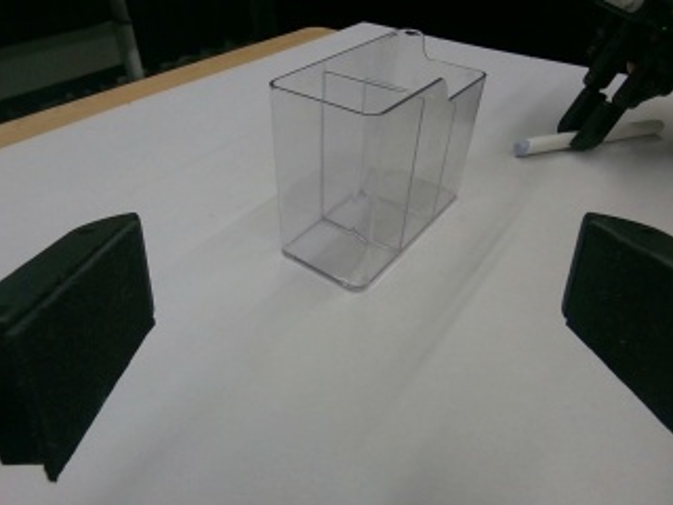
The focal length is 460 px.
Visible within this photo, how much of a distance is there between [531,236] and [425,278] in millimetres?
85

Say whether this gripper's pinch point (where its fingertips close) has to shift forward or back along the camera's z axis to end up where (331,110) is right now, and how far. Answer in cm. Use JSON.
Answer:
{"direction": "forward", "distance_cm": 8.9}

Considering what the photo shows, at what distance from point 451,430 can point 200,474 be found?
4.02 inches

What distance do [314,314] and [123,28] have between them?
1.946 meters

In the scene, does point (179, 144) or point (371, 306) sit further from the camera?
point (179, 144)

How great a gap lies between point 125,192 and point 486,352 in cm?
27.0

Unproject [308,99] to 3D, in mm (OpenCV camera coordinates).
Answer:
(-13, -67, 201)

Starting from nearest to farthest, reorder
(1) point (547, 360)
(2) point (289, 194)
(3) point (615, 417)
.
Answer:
(3) point (615, 417) → (1) point (547, 360) → (2) point (289, 194)

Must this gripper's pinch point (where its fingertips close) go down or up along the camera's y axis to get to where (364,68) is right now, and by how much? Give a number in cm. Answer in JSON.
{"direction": "up", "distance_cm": 10.5}

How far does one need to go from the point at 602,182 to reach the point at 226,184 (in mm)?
287

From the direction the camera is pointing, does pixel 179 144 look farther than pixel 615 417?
Yes

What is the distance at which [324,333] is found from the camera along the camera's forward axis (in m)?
0.232

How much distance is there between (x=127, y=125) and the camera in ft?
1.381

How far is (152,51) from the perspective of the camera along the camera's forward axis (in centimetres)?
227.4

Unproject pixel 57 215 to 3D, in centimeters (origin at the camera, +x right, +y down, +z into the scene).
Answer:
(-19.2, -2.5, 30.8)

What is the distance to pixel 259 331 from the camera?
0.233 m

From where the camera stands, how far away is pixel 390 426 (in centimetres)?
19.2

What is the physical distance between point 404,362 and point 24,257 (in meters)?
0.236

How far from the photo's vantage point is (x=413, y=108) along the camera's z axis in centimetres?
20.9

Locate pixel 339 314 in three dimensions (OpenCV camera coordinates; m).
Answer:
(0.002, 0.033, 0.242)

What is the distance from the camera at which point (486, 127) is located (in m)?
0.428

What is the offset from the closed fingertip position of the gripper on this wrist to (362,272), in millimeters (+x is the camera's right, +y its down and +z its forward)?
(12, 15, 140)

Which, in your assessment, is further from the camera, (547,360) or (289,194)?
(289,194)

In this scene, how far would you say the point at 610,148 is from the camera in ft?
1.296

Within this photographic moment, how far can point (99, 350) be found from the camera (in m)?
0.077

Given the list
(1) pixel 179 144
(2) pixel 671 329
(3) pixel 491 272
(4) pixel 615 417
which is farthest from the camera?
(1) pixel 179 144

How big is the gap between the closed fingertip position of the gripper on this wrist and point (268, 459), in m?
0.117
